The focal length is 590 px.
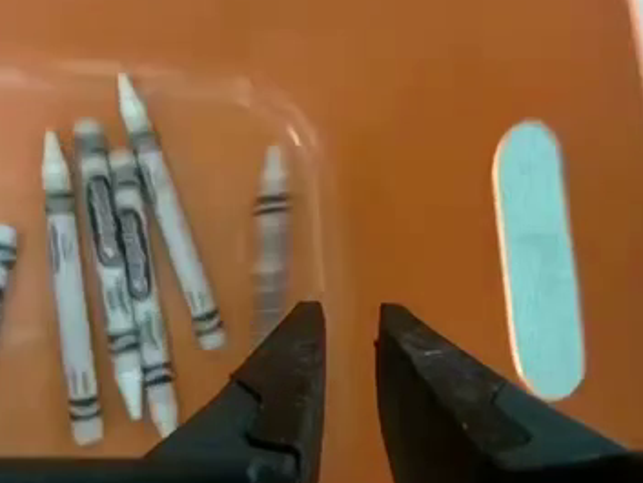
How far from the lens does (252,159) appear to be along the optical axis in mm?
203

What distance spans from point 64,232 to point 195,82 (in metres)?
0.066

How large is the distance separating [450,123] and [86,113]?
0.113 meters

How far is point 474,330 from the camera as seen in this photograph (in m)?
0.147

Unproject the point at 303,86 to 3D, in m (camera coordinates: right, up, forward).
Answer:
(-0.006, 0.053, 0.201)

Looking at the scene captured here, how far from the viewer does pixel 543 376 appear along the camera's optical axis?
0.430ft

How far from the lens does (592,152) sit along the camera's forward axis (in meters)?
0.123

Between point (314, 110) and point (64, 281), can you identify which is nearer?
point (64, 281)

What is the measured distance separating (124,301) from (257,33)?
0.301 ft

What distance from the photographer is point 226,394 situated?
0.232 feet

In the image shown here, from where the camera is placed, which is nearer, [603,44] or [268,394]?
[268,394]

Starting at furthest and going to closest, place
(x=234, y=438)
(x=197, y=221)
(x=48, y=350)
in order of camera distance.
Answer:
(x=197, y=221)
(x=48, y=350)
(x=234, y=438)

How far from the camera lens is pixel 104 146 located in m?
0.185

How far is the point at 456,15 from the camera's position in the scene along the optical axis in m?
0.146

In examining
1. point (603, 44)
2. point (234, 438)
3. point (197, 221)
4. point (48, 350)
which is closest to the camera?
point (234, 438)

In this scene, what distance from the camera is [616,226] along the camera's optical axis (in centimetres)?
11.7

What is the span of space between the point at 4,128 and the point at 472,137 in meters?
0.138

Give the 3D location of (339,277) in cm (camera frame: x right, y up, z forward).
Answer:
(0.6, -1.2, 20.4)

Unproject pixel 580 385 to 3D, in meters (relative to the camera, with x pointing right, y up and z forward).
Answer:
(0.053, -0.029, 0.122)

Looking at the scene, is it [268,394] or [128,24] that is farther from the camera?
[128,24]

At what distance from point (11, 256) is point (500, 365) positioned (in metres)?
0.138

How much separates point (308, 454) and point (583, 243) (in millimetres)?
81

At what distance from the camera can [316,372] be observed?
0.078m
